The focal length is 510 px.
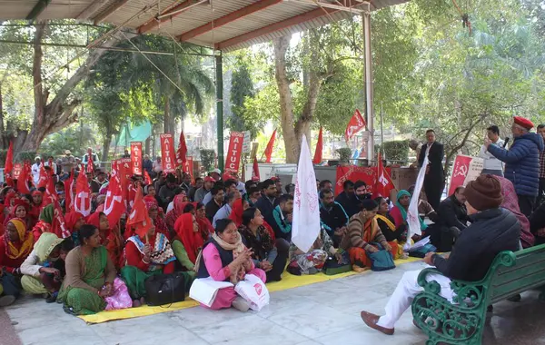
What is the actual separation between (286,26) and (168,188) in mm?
4455

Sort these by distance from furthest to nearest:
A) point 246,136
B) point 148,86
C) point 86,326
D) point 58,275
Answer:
point 148,86 > point 246,136 > point 58,275 > point 86,326

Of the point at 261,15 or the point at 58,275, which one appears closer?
the point at 58,275

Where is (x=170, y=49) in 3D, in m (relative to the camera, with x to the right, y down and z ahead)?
(-3.87, -4.66, 19.44)

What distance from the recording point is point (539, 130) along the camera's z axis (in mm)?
7438

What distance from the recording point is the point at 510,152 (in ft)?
19.3

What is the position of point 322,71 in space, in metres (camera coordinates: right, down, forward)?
(1.62, -3.26, 16.53)

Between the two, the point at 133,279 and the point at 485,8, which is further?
the point at 485,8

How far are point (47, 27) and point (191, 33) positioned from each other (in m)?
8.87

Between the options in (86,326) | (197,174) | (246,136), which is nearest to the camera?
(86,326)

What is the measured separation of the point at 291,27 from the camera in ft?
36.9

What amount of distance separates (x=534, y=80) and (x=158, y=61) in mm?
15853

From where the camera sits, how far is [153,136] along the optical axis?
1398 inches

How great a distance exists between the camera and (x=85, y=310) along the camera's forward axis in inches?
197

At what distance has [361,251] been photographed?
665 cm

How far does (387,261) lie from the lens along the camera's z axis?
6.66 m

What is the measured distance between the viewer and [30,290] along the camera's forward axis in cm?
556

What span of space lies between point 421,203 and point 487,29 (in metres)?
24.2

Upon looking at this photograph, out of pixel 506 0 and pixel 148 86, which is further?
pixel 148 86

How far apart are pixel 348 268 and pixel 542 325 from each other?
104 inches

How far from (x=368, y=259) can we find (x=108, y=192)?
3396 mm

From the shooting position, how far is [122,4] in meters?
10.1

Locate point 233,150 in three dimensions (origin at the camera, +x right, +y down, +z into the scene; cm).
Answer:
(-80, -46, 1062)
